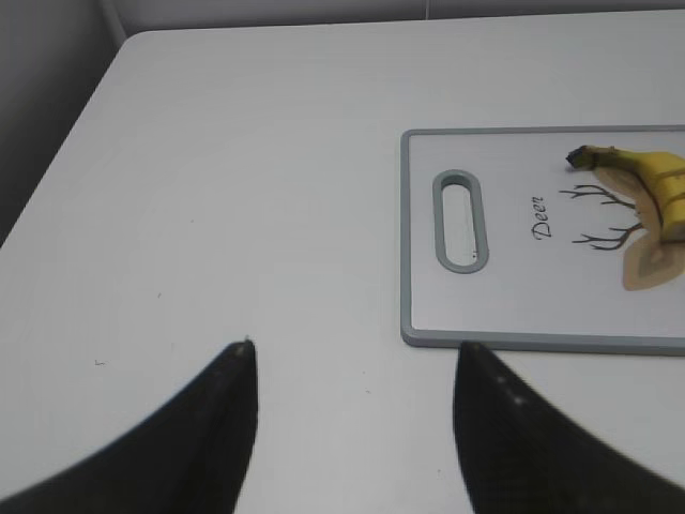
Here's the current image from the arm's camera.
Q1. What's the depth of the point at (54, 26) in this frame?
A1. 23.7 in

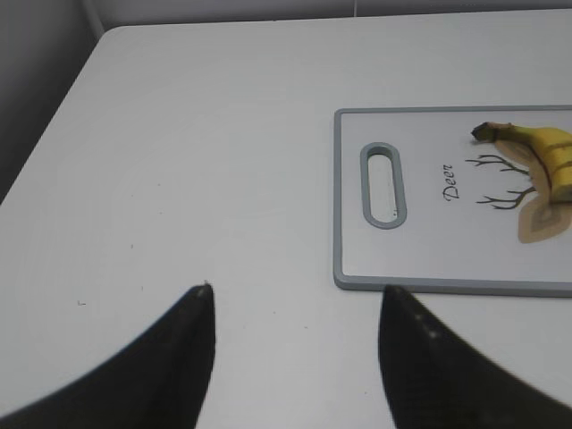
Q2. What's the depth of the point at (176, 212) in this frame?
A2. 17.1 in

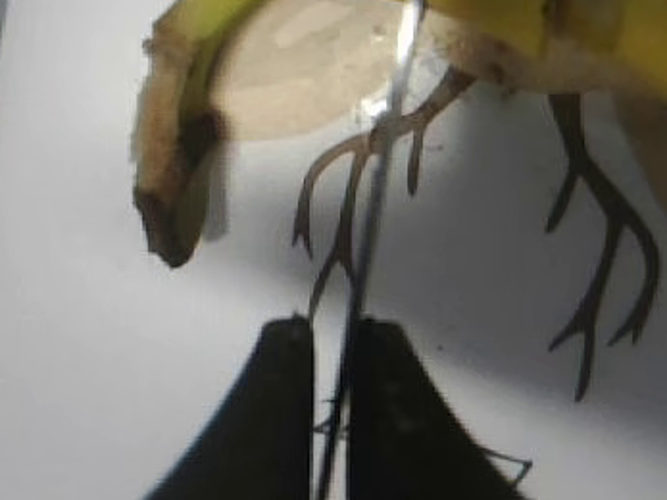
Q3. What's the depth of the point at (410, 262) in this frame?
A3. 7.4 in

